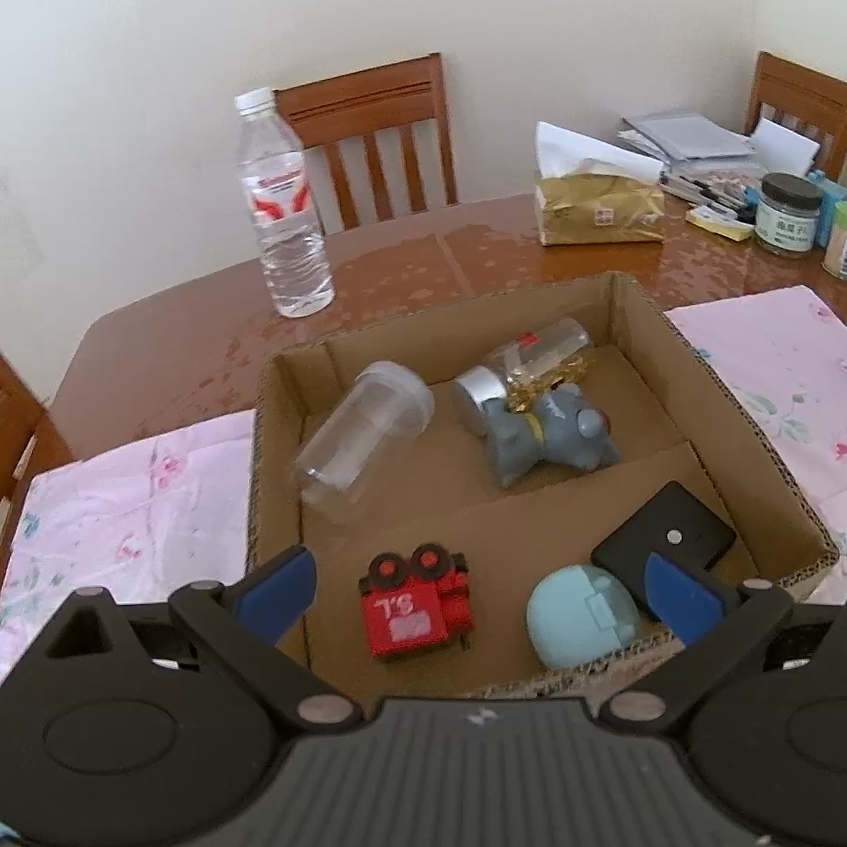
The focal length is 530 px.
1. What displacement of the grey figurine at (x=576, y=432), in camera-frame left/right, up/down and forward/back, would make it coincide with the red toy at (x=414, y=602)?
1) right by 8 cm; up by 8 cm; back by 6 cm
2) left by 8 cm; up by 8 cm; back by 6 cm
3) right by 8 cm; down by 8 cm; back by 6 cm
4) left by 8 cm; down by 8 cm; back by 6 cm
4
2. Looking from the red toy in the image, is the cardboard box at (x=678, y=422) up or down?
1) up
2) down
1
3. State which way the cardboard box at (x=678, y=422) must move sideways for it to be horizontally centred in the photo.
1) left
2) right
1
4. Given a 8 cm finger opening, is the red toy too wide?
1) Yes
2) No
2
